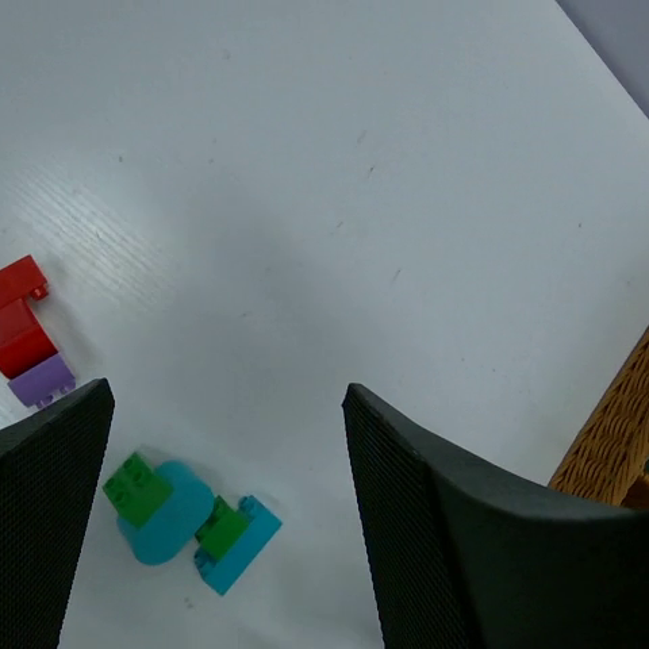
### left or right: which way must the wicker tray at pixel (x=602, y=469) be moved to line up with the gripper?
left

### Measured from the wicker tray at pixel (x=602, y=469), is the teal-blue lego at pixel (x=219, y=573) up or down in the camera frame?
down

### The teal-blue lego at pixel (x=219, y=573) is where the wicker tray at pixel (x=602, y=469) has to end up. Which way does it move, left or right?
left

